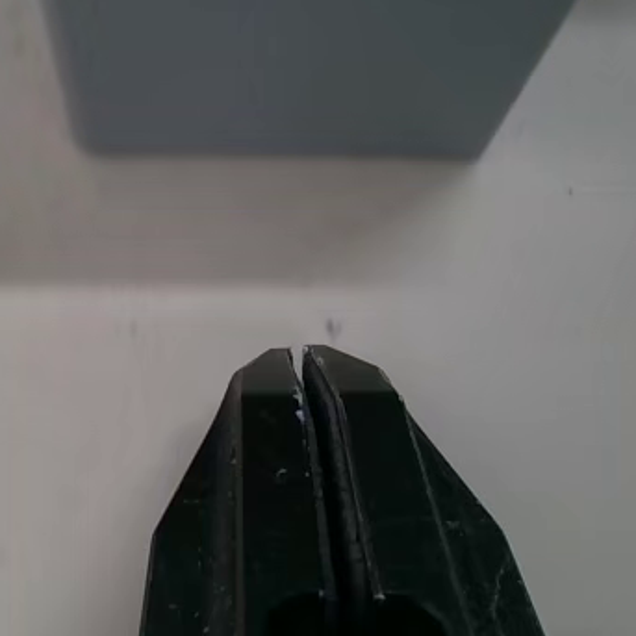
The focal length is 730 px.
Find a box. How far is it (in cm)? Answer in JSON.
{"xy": [323, 17], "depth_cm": 9.5}
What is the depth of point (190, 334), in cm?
10.7
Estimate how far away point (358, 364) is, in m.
0.09
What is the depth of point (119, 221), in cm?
11.5
